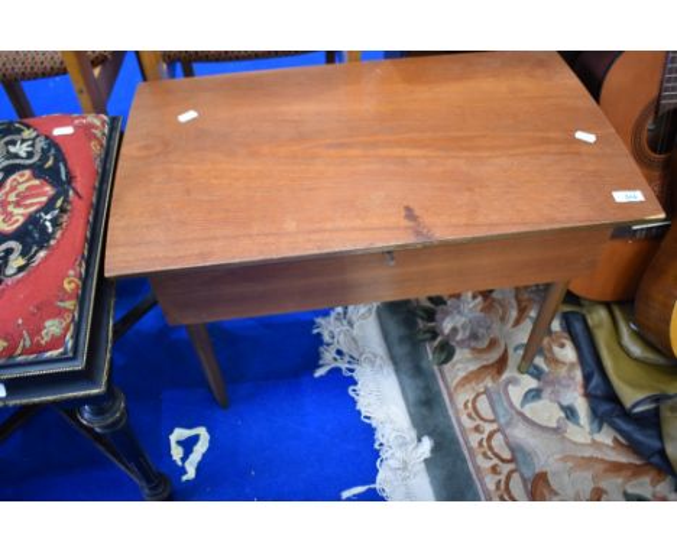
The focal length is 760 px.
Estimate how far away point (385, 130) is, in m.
0.943
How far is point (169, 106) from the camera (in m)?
0.982
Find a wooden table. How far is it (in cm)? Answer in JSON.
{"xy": [366, 187], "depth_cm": 88.1}
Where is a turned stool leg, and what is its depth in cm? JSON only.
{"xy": [119, 441], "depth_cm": 91.6}
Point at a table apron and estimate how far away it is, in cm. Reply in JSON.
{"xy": [376, 276], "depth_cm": 91.0}
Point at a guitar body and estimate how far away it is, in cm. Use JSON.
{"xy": [631, 127], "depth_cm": 108.0}
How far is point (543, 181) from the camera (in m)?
0.888
